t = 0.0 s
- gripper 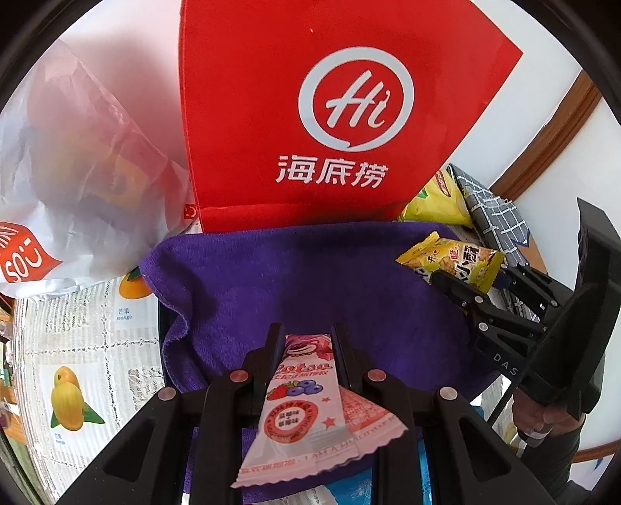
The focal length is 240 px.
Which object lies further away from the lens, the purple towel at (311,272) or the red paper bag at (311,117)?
The purple towel

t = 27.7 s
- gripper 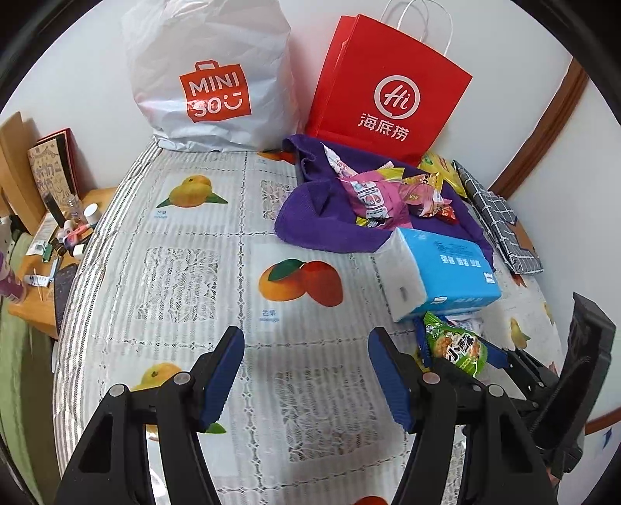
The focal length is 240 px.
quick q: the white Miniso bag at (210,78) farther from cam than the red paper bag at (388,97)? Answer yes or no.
No

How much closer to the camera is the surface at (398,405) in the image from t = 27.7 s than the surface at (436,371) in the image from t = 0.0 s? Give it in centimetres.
13.6 cm

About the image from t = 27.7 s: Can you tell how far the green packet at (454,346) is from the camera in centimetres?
About 16.9 cm

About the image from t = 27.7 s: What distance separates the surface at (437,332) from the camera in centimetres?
About 19.3 cm

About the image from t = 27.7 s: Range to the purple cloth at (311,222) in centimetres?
About 23.3 cm

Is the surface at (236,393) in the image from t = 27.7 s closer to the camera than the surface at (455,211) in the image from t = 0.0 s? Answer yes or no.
Yes

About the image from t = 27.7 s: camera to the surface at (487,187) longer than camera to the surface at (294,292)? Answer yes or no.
Yes

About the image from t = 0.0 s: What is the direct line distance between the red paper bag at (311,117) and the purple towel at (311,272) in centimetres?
About 13.9 cm

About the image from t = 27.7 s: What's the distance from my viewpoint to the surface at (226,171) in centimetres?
About 30.0 cm

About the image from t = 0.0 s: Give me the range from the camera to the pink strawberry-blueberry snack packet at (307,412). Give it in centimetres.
About 6.0 cm

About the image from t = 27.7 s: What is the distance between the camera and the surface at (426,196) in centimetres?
About 31.3 cm

